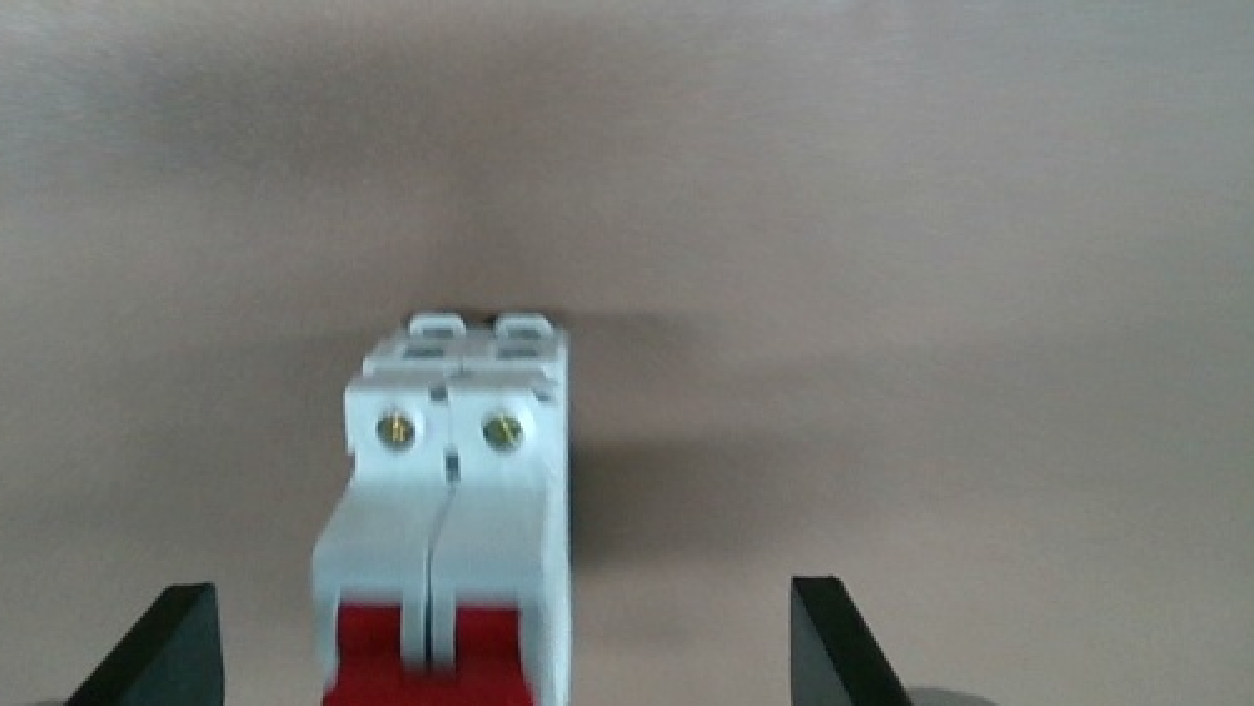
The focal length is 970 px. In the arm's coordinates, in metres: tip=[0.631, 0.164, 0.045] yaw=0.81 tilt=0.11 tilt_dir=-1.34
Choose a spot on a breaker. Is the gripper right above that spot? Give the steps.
Breaker: pixel (444, 547)
Where the gripper would land: (505, 596)
Gap right in the picture ≈ -0.008 m
Gap up in the picture ≈ 0.014 m
Picture right, in the arm's axes = (cos(yaw), sin(yaw)) = (cos(0.81), sin(0.81)) = (0.689, 0.724)
Picture up, in the arm's axes = (-sin(yaw), cos(yaw)) = (-0.724, 0.689)
Move = gap right · picture right + gap up · picture up = -0.008 · (0.689, 0.724) + 0.014 · (-0.724, 0.689) = (-0.016, 0.004) m
New position = tip + move = (0.631, 0.164) + (-0.016, 0.004) = (0.615, 0.168) m
Length of the move = √((-0.016)² + 0.004²) = 0.016 m
Lined up (within 0.02 m)? 0.016 < 0.02, so yes
